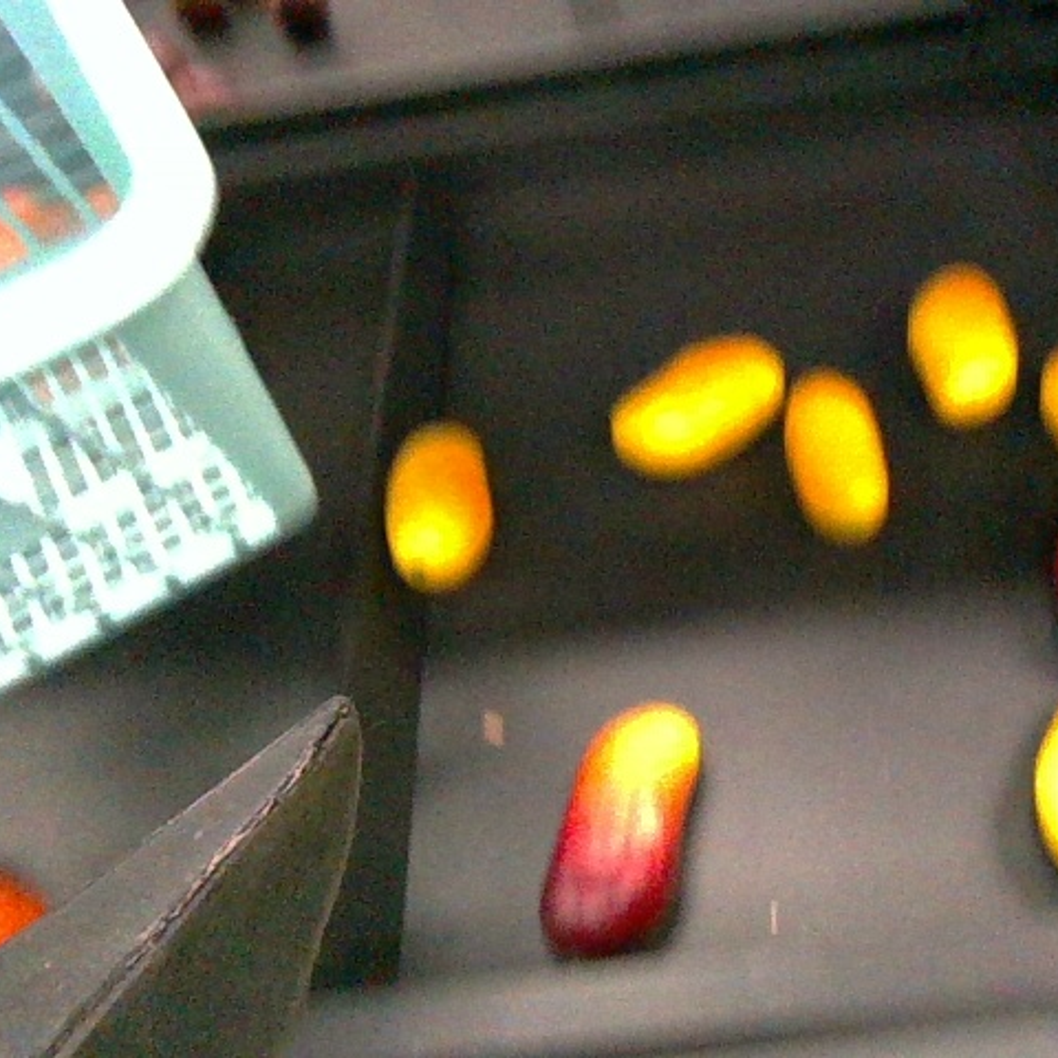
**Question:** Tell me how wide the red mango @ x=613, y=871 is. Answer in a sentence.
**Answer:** The width across the red mango @ x=613, y=871 works out to 6 centimetres.

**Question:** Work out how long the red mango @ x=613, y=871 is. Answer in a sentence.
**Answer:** Judging from the image, the red mango @ x=613, y=871 is about 13 centimetres long.

